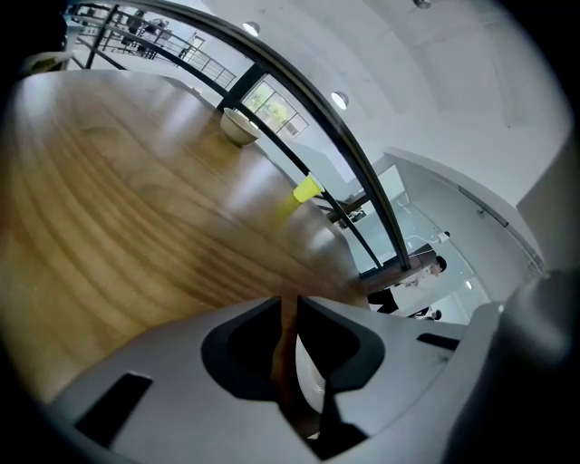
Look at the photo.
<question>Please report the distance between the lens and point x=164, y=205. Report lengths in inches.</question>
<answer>4.1</answer>
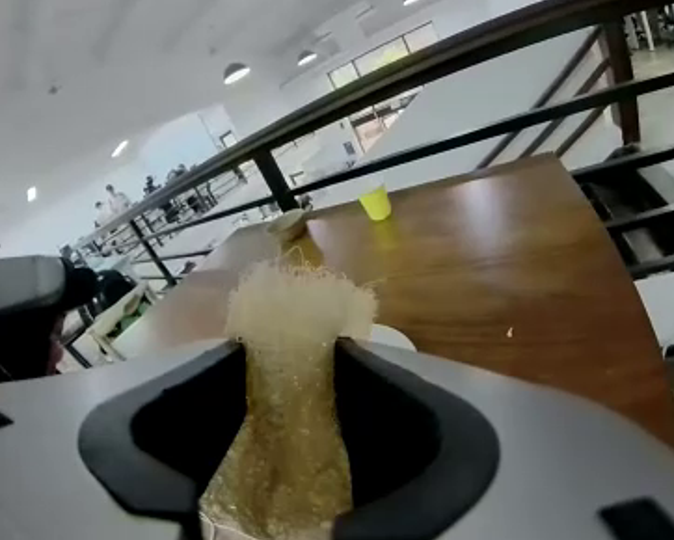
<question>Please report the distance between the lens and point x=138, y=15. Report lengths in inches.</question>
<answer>87.2</answer>
